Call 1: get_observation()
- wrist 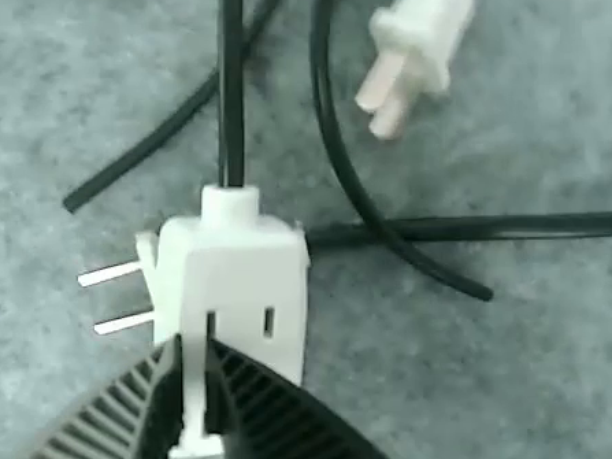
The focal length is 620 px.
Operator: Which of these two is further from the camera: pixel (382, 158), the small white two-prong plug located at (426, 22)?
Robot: Pixel (382, 158)
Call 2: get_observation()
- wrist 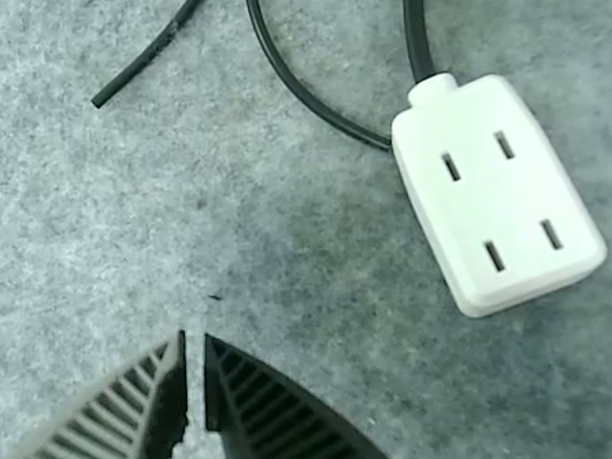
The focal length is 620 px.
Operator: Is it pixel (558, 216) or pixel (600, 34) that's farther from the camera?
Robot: Pixel (600, 34)
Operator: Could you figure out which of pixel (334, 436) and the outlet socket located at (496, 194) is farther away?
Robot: The outlet socket located at (496, 194)
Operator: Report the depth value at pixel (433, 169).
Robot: 141 mm
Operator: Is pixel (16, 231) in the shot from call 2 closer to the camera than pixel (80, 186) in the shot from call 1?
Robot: Nope
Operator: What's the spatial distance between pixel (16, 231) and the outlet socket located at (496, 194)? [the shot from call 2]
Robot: 135 mm
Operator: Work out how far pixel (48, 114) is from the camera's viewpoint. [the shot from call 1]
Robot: 149 mm
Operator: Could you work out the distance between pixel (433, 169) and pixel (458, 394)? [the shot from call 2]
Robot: 55 mm
